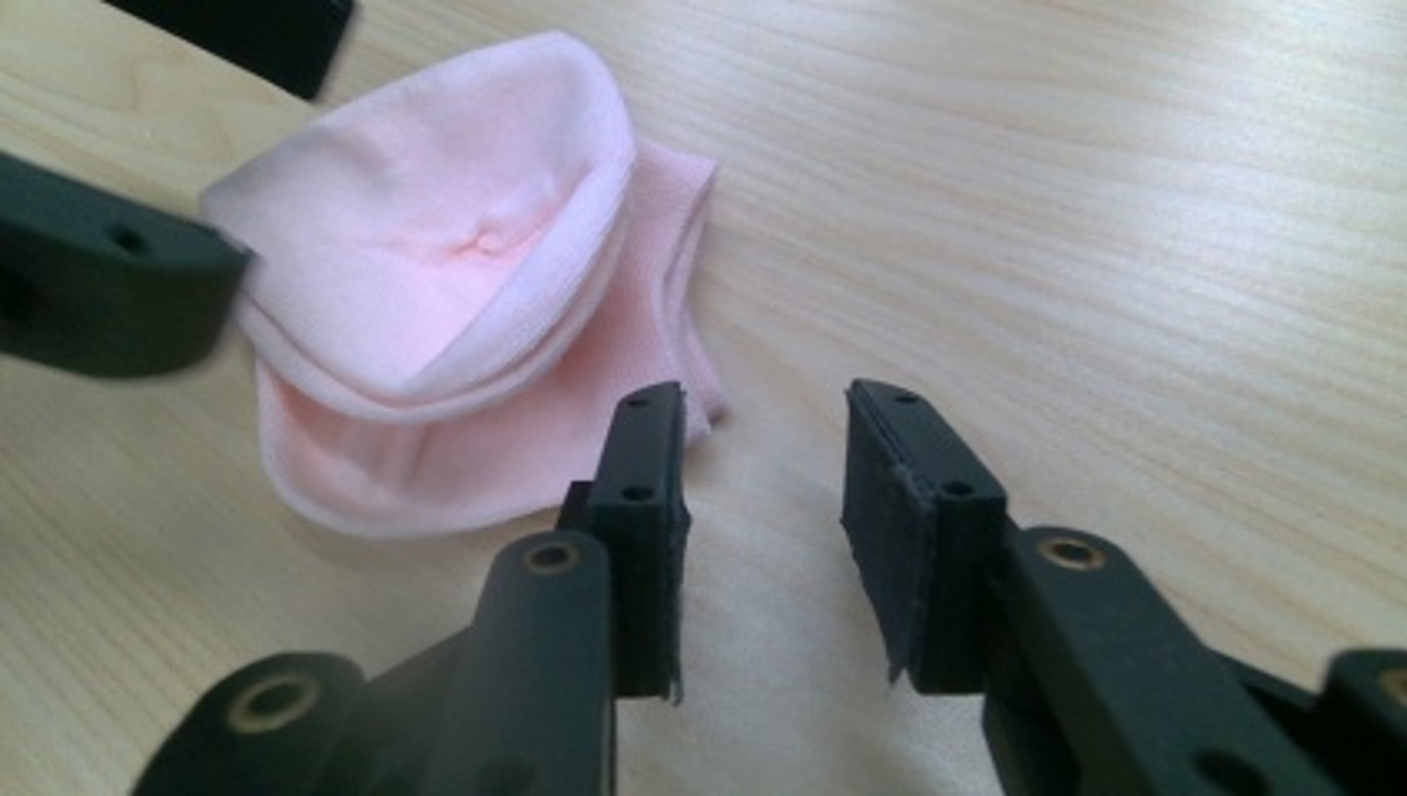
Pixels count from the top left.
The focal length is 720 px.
Planning a pinch grasp: is the pink cloth narrower than the 1.6 inches finger gap? True or false?
false

